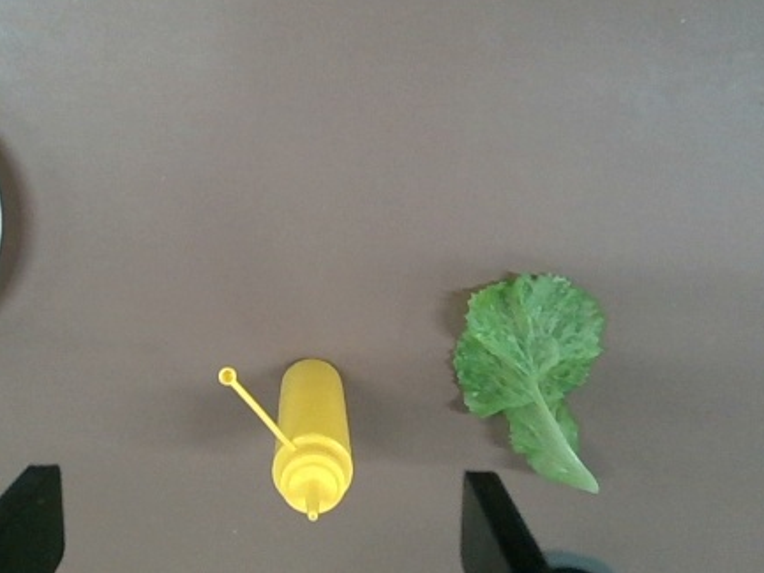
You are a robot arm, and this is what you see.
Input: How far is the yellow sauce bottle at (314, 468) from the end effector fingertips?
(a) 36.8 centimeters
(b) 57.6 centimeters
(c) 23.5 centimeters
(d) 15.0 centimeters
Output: c
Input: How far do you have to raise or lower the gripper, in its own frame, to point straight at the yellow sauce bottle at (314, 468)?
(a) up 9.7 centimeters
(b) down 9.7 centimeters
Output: b
